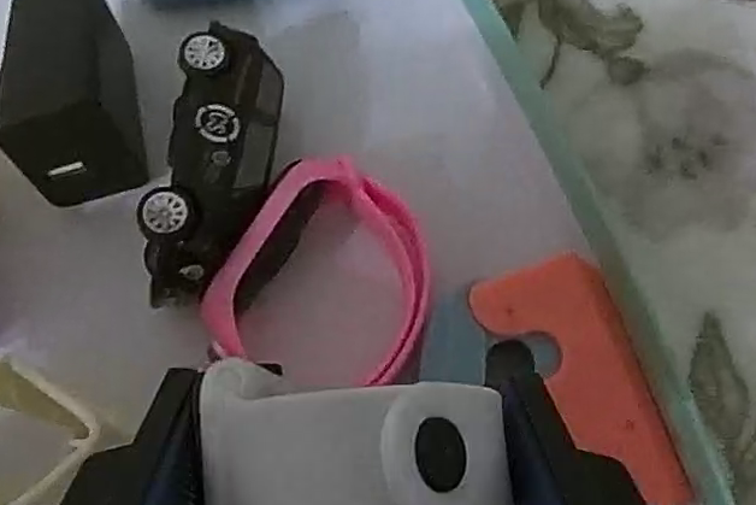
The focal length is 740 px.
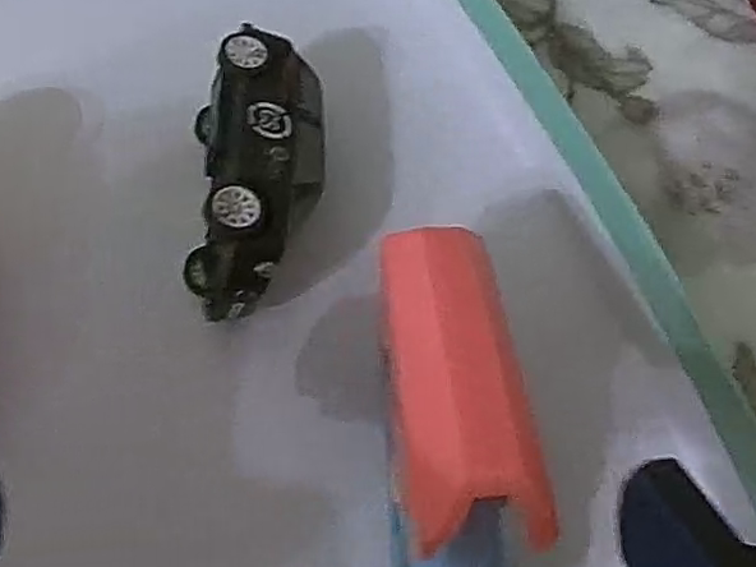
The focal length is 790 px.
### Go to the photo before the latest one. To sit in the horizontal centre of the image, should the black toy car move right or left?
right

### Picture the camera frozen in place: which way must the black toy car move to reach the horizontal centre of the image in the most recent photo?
right

